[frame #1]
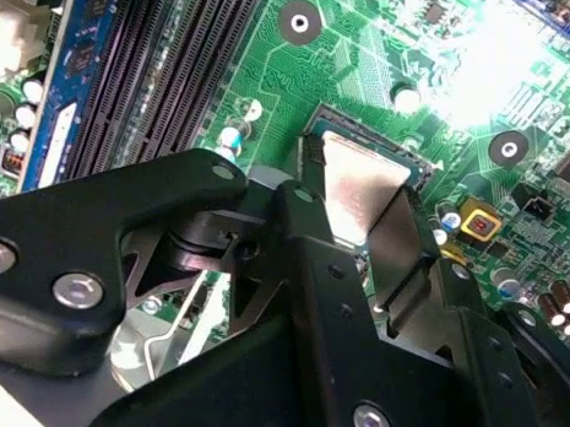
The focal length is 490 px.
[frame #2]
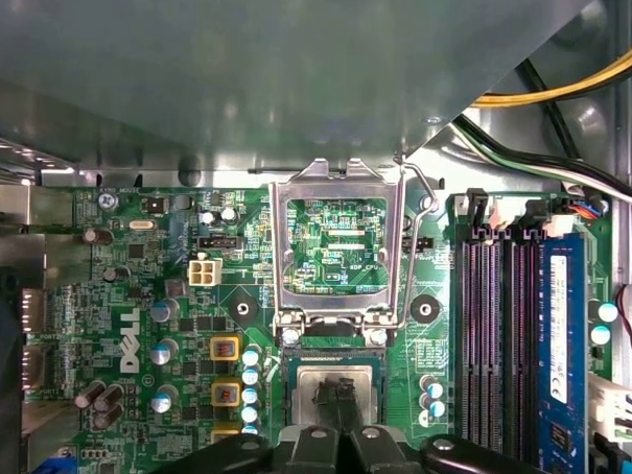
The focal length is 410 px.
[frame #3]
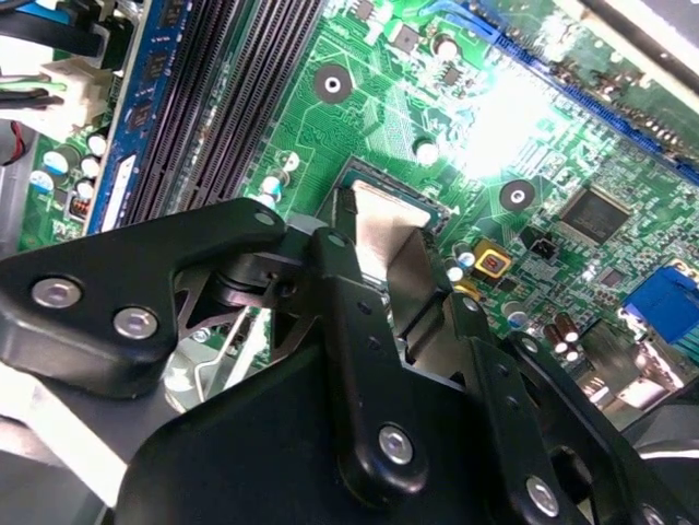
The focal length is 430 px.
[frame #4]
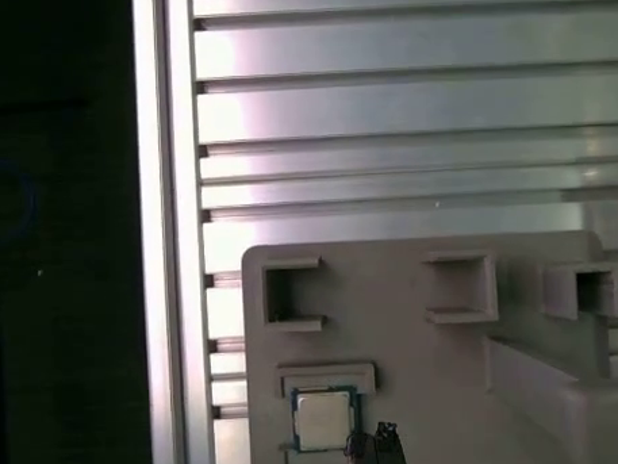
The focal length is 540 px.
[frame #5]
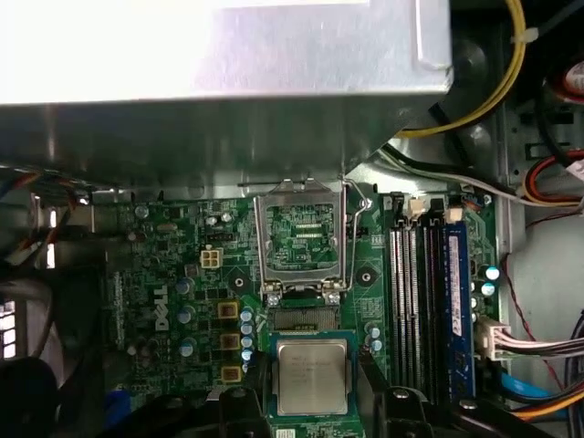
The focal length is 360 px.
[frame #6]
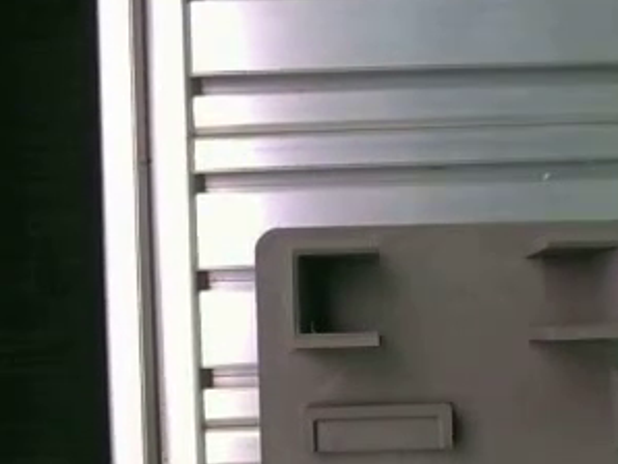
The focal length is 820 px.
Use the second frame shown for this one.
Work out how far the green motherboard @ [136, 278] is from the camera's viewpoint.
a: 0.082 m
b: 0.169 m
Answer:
b
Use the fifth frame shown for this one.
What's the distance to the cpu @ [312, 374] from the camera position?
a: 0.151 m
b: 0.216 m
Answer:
a
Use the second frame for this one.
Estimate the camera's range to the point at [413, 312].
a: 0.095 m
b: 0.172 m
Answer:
b
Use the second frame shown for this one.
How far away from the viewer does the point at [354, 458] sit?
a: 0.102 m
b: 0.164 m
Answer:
a
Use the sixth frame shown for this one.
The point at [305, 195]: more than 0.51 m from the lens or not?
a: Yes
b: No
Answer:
b
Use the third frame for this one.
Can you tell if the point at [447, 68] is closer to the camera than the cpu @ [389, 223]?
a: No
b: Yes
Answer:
b
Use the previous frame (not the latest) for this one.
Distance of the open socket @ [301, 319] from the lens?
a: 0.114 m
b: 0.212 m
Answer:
b
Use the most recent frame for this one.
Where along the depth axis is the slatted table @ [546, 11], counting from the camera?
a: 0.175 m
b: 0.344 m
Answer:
b
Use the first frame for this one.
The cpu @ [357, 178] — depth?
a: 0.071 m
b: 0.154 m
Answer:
b
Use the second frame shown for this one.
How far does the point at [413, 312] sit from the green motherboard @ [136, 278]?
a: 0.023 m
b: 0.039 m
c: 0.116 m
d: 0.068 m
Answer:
c
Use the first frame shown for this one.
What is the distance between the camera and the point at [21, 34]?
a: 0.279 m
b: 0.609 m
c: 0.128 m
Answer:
c
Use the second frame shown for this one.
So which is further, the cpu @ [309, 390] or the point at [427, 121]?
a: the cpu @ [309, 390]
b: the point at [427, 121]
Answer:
a
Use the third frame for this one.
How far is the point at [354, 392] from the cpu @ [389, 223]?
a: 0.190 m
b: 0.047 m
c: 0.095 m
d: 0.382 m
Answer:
c
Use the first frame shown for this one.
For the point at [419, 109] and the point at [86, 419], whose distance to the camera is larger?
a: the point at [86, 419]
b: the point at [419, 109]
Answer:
b
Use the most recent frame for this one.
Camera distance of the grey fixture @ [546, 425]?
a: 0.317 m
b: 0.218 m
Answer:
a
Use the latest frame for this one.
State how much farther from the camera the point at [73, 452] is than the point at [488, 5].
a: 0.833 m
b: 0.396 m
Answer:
a
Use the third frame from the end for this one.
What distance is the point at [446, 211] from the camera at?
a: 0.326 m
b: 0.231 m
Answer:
a
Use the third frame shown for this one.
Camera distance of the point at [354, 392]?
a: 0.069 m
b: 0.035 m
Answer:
a
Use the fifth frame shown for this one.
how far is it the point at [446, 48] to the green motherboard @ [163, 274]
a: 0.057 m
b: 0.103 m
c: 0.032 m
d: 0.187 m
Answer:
d
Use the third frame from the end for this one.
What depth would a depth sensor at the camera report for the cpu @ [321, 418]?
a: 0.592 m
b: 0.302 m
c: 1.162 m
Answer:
b
